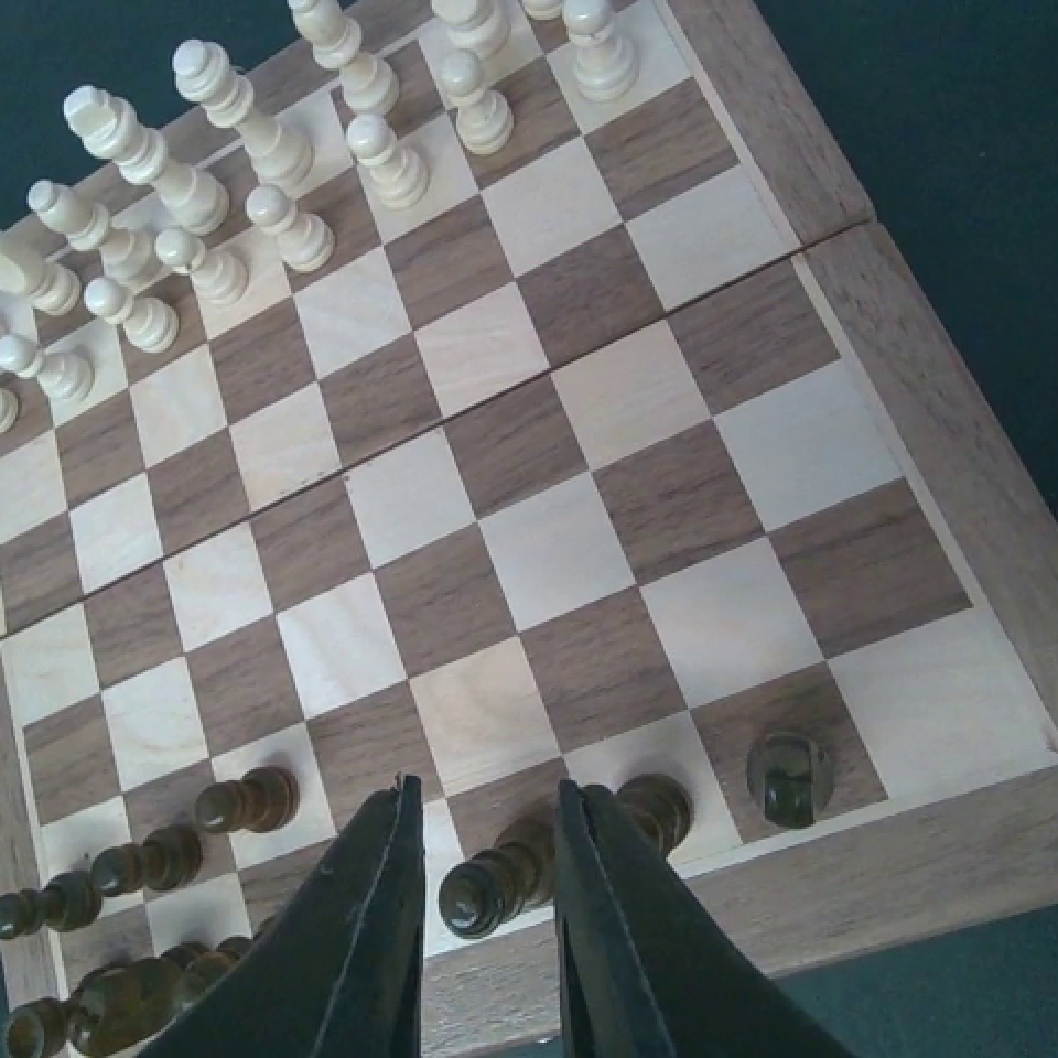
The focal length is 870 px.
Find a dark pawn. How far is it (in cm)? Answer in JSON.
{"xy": [787, 765], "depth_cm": 14.8}
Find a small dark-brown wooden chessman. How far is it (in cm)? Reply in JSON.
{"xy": [67, 904], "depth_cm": 22.6}
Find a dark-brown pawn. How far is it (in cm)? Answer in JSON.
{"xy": [258, 803], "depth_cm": 20.6}
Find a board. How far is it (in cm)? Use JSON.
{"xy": [616, 479], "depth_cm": 20.5}
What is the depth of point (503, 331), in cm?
22.3
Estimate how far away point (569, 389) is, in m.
0.213
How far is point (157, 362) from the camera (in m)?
0.263
